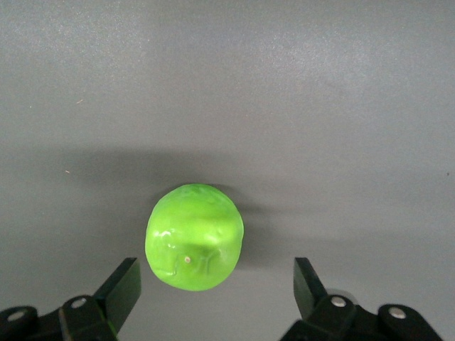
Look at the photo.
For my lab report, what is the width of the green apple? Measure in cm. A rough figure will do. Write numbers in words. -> Seven centimetres
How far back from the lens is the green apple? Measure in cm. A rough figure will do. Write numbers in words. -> Eighteen centimetres
